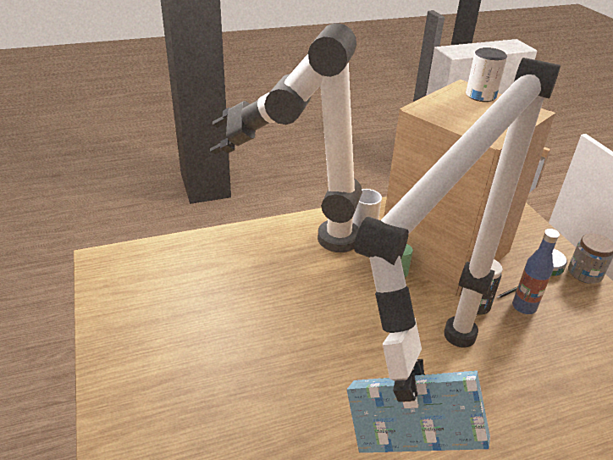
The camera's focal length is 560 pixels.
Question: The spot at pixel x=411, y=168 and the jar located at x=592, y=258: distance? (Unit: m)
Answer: Looks like 0.53 meters.

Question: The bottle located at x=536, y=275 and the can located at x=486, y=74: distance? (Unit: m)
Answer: Looks like 0.48 meters.

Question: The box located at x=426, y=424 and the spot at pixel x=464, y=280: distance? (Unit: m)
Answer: Looks like 0.46 meters.

